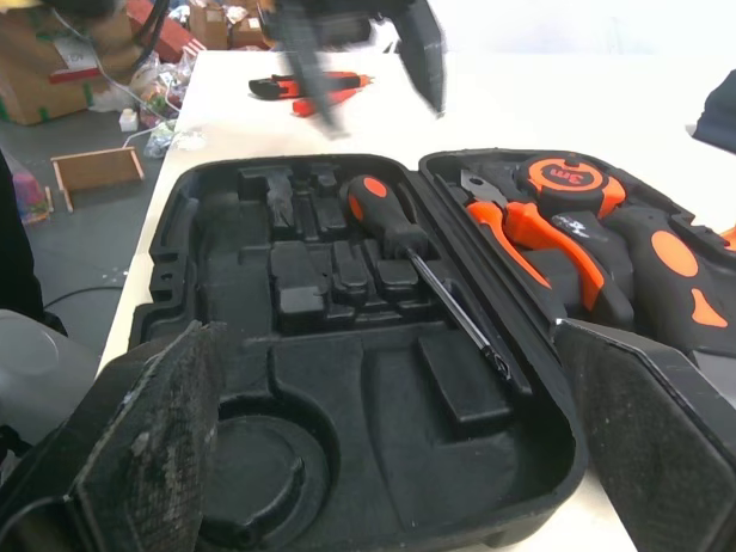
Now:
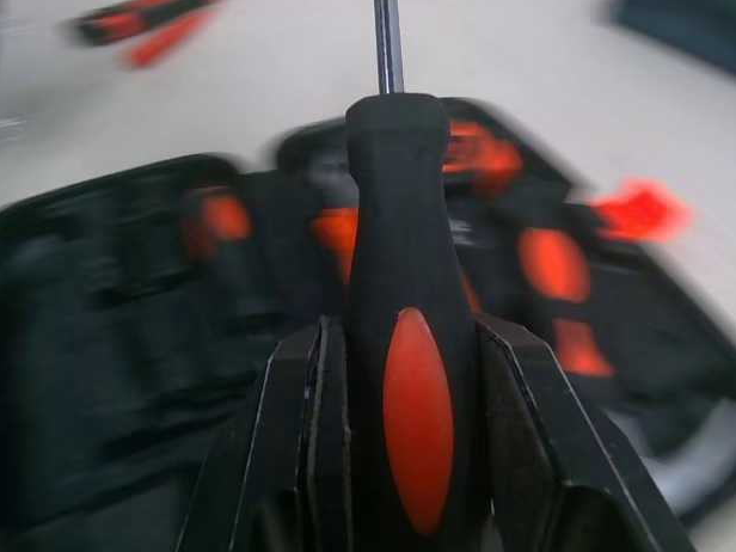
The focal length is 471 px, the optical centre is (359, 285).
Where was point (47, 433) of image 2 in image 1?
[235, 305]
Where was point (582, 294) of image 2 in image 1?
[697, 279]
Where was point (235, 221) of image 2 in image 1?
[392, 195]
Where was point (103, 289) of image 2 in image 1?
[281, 228]
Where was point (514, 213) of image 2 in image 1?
[630, 224]
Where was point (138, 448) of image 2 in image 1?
[309, 324]
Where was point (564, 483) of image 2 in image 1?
on the gripper
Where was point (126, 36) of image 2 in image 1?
[294, 95]
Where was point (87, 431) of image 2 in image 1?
[268, 309]
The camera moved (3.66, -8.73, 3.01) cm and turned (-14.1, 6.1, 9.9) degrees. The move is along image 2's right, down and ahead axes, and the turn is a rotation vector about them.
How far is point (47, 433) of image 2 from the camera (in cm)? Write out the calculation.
Match in image 1: (235, 305)
Lens distortion: small
With the camera's turn undone = (235, 305) rotated by (14.1, -6.1, -9.9) degrees = (173, 214)
Disparity in y = 214 - 433 = -219 px
Pixels from centre = 214 - 285 = -71 px
Depth = (focal length * move down - pixels from centre * move ahead) / disparity = (471 * (-8.73) - (-71) * 3.01) / (-219) = (-4111.83 - (-213.71)) / (-219) = -3898.12 / (-219) = 17.8 cm
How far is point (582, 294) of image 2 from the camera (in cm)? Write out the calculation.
Match in image 1: (697, 279)
Lens distortion: small
With the camera's turn undone = (697, 279) rotated by (14.1, -6.1, -9.9) degrees = (624, 111)
Disparity in y = 111 - 294 = -183 px
Pixels from centre = 111 - 285 = -174 px
Depth = (focal length * move down - pixels from centre * move ahead) / disparity = (471 * (-8.73) - (-174) * 3.01) / (-183) = (-4111.83 - (-523.74)) / (-183) = -3588.09 / (-183) = 19.6 cm
